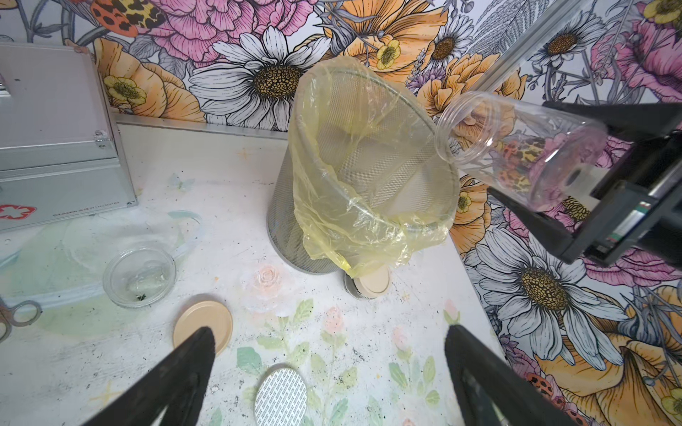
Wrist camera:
I need to know whether the silver-white dotted lid at <280, 397> is less than 20 centimeters from the hand's fingertips. Reply YES or NO. NO
I need to line up with the yellow plastic bag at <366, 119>. How far sideways? Best guess: 5.2 centimeters right.
how far is the tan disc lid at <209, 314> in front of gripper along the direction its pointing It's 19.9 centimeters.
In the direction the gripper is pointing, how far off is the yellow plastic bag? Approx. 33.9 centimeters.
How far to the left or right of where the gripper is pointing is the tan disc lid at <209, 314>? My estimate is 19.3 centimeters left.
How far do you have to raise or lower the gripper, in its own frame, to point straight at the yellow plastic bag? Target offset 3.2 centimeters up.
